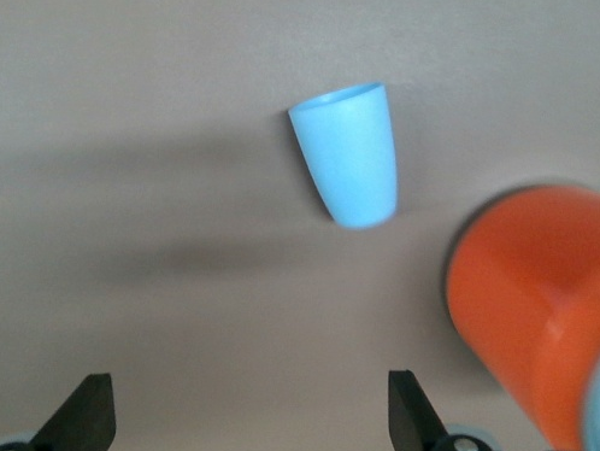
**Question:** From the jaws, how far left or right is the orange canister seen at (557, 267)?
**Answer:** 19.2 cm to the right.

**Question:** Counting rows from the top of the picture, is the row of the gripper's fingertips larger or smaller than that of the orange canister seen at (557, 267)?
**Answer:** Larger.

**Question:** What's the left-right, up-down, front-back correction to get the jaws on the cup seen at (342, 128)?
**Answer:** 5.7 cm to the right, 9.8 cm up and 19.6 cm forward.

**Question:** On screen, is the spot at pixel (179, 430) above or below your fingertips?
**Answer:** Below.

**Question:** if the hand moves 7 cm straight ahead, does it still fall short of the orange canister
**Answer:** Yes.

